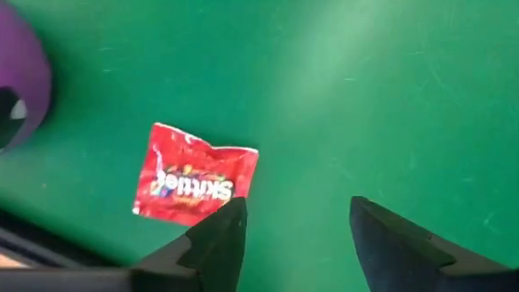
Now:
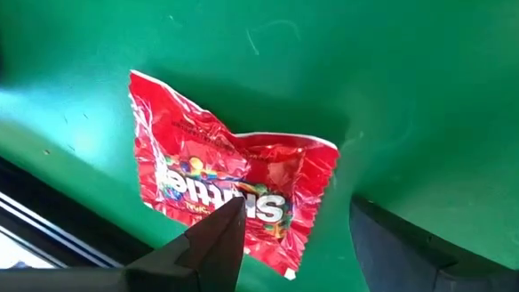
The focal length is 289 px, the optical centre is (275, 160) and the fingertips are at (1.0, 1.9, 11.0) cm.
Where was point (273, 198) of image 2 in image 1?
[227, 183]
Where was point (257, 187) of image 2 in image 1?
[220, 177]
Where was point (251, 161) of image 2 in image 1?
[218, 162]
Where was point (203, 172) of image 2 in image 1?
[190, 172]
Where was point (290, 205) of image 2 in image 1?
[234, 186]
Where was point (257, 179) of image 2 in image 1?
[220, 172]
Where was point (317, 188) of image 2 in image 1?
[249, 174]
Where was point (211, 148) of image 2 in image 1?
[198, 157]
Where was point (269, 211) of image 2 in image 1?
[225, 192]
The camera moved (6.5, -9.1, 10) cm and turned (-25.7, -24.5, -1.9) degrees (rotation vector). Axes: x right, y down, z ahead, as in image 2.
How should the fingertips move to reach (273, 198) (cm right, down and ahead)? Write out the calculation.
Same point in image 1: (227, 183)
Lens distortion: small
With the camera's turn undone = (227, 183) rotated by (25.7, 24.5, 1.9) degrees = (358, 45)
Shift in y = 45 - 198 = -153 px
Pixels from centre = 45 - 160 = -115 px
Depth = (focal length * move down - pixels from centre * move ahead) / shift = (289 * (-9.1) - (-115) * 10) / (-153) = (-2629.9 - (-1150)) / (-153) = -1479.9 / (-153) = 9.7 cm
Right of the camera = (x - centre x) * depth / focal length = (273 - 275) * 9.7 / 289 = -0.1 cm
Down from the camera = (y - centre y) * depth / focal length = (198 - 160) * 9.7 / 289 = 1.3 cm
Offset = (right, down, depth) - fingertips = (-0.1, 1.3, 9.7) - (1.0, 1.9, 11.0) = (-1.1, -0.6, -1.3) cm
Between the fingers? maybe
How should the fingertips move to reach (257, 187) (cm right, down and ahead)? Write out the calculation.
Same point in image 1: (220, 177)
Lens distortion: small
With the camera's turn undone = (220, 177) rotated by (25.7, 24.5, 1.9) degrees = (350, 39)
Shift in y = 39 - 187 = -148 px
Pixels from centre = 39 - 160 = -121 px
Depth = (focal length * move down - pixels from centre * move ahead) / shift = (289 * (-9.1) - (-121) * 10) / (-148) = (-2629.9 - (-1210)) / (-148) = -1419.9 / (-148) = 9.6 cm
Right of the camera = (x - centre x) * depth / focal length = (257 - 275) * 9.6 / 289 = -0.6 cm
Down from the camera = (y - centre y) * depth / focal length = (187 - 160) * 9.6 / 289 = 0.9 cm
Offset = (right, down, depth) - fingertips = (-0.6, 0.9, 9.6) - (1.0, 1.9, 11.0) = (-1.6, -1.0, -1.4) cm
Between the fingers? maybe
